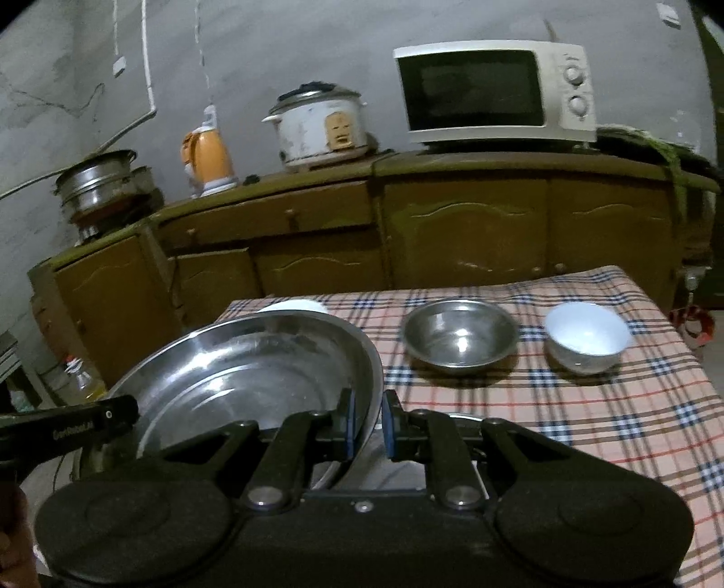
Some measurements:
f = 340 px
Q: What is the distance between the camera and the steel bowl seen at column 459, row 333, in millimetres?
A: About 499 millimetres from the camera.
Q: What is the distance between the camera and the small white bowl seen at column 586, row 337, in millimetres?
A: About 411 millimetres from the camera.
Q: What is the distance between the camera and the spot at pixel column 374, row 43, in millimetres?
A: About 898 millimetres from the camera.
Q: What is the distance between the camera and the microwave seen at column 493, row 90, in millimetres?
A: About 588 millimetres from the camera.
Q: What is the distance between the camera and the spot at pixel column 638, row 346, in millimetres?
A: About 394 millimetres from the camera.
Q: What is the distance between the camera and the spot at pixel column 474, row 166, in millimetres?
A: About 625 millimetres from the camera.
